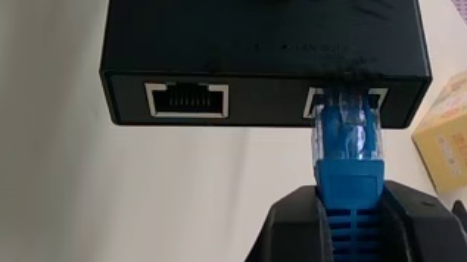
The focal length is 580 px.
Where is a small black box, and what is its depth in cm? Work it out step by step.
Pixel: (206, 47)
Endpoints: (109, 4), (416, 8)
Apparent span = √((416 - 109)² + (8 - 4)²) = 307 px
True span ≈ 5.9 cm
Distance from the camera = focal length × true span / apparent span = 580 × 5.9 / 307 = 11.1 cm
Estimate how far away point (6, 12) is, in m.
0.211
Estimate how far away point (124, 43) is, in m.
0.106
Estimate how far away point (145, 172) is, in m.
0.240
